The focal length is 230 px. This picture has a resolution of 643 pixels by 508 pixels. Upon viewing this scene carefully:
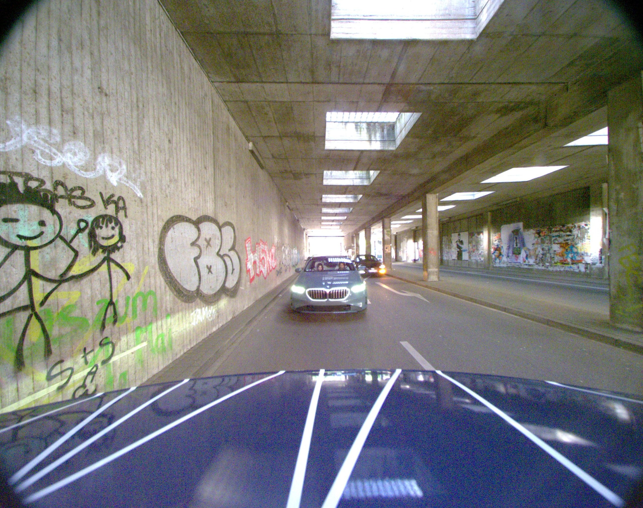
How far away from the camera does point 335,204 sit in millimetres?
14928

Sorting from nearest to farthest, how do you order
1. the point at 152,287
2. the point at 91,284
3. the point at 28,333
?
the point at 28,333, the point at 91,284, the point at 152,287

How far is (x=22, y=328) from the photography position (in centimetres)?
160

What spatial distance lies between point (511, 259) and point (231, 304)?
18688 millimetres

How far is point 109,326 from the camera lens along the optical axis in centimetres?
228

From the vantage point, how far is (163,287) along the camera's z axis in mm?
3079

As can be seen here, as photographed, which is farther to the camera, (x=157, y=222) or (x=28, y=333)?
(x=157, y=222)

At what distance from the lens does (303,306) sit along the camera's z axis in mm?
5028

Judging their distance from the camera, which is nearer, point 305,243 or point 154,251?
point 154,251

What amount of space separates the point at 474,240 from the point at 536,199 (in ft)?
20.7

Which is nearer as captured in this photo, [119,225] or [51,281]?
[51,281]

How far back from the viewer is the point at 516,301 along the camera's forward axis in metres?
6.64

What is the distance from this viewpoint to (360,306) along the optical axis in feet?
16.6

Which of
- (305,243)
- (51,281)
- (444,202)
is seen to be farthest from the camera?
(305,243)

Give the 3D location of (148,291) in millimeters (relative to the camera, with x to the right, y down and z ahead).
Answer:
(-2153, 429, 2796)

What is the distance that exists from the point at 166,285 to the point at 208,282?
1.14 meters

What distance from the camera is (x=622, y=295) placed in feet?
12.2

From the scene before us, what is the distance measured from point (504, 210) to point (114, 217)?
2105 centimetres

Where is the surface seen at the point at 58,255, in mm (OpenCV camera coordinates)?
(-2165, -8, 1851)

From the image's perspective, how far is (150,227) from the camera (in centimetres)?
285

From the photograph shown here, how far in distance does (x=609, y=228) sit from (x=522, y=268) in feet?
46.0

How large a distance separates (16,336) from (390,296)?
853 centimetres

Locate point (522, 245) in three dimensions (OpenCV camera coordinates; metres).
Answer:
(13.23, -0.71, 14.97)
